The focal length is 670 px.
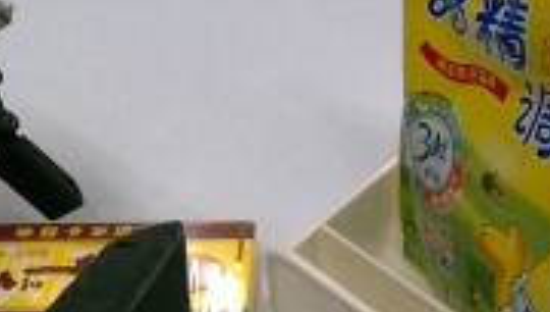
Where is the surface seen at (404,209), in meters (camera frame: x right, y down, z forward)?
(0.056, 0.023, 0.279)

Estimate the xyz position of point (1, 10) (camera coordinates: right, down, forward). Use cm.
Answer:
(-9.8, -5.2, 25.7)

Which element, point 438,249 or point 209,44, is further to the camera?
point 209,44

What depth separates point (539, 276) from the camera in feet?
0.596

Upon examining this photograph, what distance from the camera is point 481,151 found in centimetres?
20.0

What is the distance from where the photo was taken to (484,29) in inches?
7.23

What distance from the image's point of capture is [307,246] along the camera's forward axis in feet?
0.807

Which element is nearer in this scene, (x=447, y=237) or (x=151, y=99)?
(x=447, y=237)

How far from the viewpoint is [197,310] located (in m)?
0.262

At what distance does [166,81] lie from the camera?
1.390ft

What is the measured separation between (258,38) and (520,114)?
0.959ft

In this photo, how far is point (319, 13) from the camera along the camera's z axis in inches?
18.85

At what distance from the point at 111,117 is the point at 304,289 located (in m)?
0.234

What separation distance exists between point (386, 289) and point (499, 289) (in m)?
0.040

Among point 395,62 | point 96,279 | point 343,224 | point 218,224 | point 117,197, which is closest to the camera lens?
point 96,279

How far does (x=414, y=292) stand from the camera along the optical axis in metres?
0.215

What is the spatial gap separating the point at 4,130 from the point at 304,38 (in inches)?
8.61

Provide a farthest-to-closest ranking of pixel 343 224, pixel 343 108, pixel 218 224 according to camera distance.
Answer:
1. pixel 343 108
2. pixel 218 224
3. pixel 343 224

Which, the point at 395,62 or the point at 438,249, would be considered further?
the point at 395,62

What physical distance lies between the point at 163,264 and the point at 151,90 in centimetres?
33.9

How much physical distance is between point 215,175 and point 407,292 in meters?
0.161

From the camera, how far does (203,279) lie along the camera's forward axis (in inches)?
10.75

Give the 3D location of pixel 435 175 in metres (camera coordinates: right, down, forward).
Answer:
(0.056, 0.007, 0.228)
